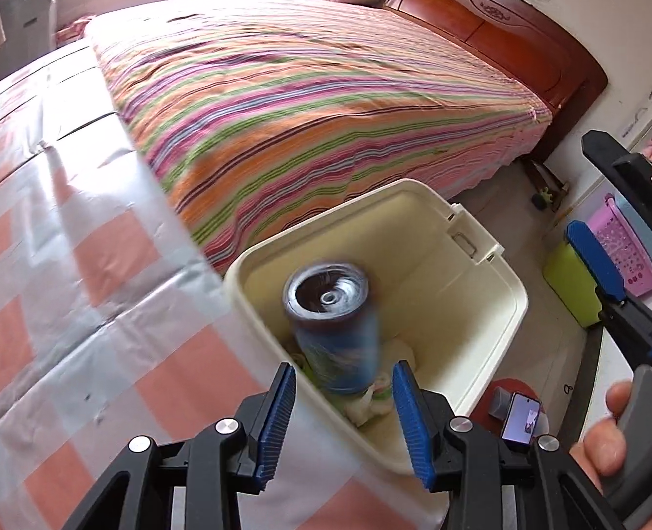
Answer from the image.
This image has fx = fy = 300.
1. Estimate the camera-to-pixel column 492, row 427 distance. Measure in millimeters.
Approximately 373 millimeters
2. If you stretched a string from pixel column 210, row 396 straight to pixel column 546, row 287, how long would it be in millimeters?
Approximately 1360 millimeters
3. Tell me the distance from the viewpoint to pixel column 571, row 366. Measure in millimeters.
Approximately 853 millimeters
